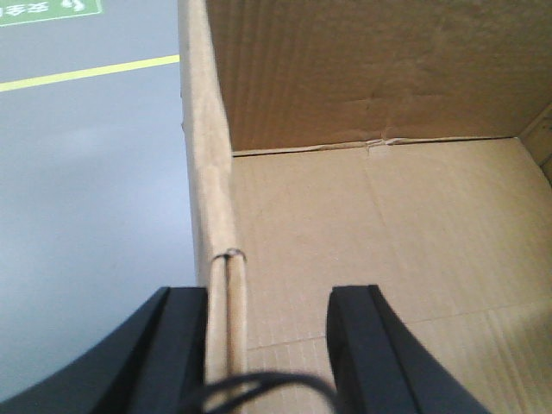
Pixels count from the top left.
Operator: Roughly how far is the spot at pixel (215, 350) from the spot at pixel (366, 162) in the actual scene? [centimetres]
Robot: 29.3 cm
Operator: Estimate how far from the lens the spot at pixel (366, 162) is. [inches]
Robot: 14.1 in
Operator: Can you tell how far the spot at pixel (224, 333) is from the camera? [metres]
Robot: 0.087 m
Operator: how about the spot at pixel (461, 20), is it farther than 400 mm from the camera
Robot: no
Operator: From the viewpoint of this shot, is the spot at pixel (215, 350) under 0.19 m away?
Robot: yes
